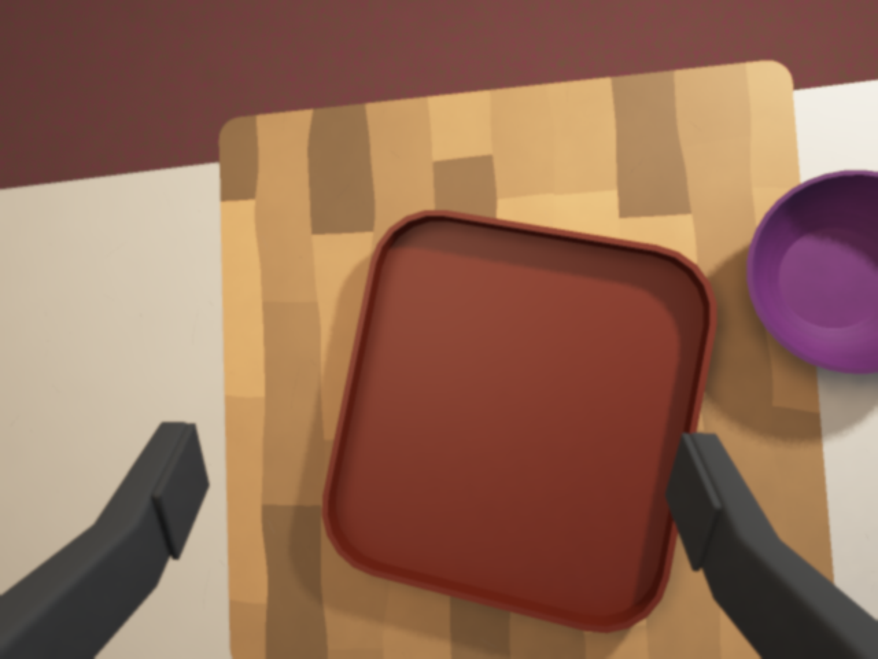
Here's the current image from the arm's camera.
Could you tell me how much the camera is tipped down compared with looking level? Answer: About 81 degrees
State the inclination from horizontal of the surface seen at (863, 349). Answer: About 50 degrees
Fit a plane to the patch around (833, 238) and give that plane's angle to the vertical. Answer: About 90 degrees
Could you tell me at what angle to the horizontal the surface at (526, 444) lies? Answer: About 0 degrees
